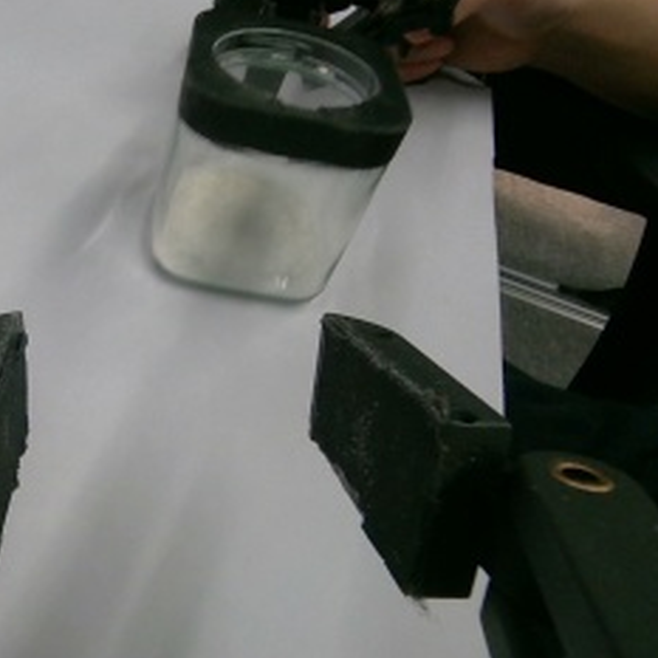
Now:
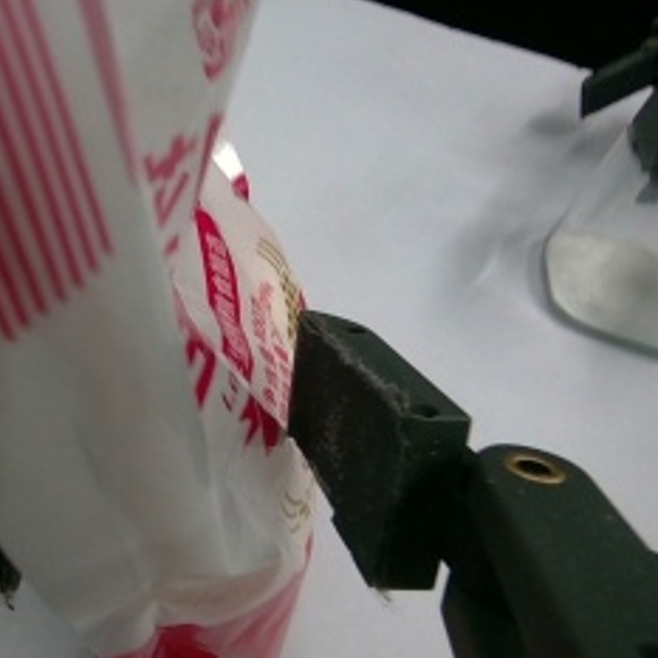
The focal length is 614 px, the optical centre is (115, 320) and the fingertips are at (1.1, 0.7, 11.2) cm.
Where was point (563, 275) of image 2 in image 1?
[168, 224]
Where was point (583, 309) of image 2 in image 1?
[182, 261]
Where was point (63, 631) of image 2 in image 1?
out of view
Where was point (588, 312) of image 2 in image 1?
[187, 263]
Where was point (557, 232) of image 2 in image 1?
[166, 177]
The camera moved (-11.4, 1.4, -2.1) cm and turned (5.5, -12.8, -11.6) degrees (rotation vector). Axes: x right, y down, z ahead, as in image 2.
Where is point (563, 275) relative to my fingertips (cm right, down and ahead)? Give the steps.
Same point in image 1: (168, 224)
Lens distortion: small
Corrected for the turn = (168, 224) rotated by (-5.5, 12.8, 11.6) degrees = (323, 308)
Parallax in x = 323 - 563 = -240 px
Pixels from centre = 323 - 115 = 208 px
Depth = (focal length * move right - pixels from centre * move ahead) / parallax = (614 * (-11.4) - 208 * (-2.1)) / (-240) = (-6999.6 - (-436.8)) / (-240) = -6562.8 / (-240) = 27.3 cm
Right of the camera: about 20.1 cm
Down from the camera: about -2.0 cm
Offset = (right, down, depth) - fingertips = (20.1, -2.0, 27.3) - (1.1, 0.7, 11.2) = (19.0, -2.7, 16.1) cm
Is that point where the fingertips would close? no
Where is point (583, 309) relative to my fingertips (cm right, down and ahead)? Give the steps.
Same point in image 1: (182, 261)
Lens distortion: small
Corrected for the turn = (182, 261) rotated by (-5.5, 12.8, 11.6) degrees = (331, 348)
Parallax in x = 331 - 583 = -252 px
Pixels from centre = 331 - 115 = 216 px
Depth = (focal length * move right - pixels from centre * move ahead) / parallax = (614 * (-11.4) - 216 * (-2.1)) / (-252) = (-6999.6 - (-453.6)) / (-252) = -6546 / (-252) = 26.0 cm
Right of the camera: about 20.0 cm
Down from the camera: about -0.5 cm
Offset = (right, down, depth) - fingertips = (20.0, -0.5, 26.0) - (1.1, 0.7, 11.2) = (18.9, -1.2, 14.8) cm
Is that point where the fingertips would close? no
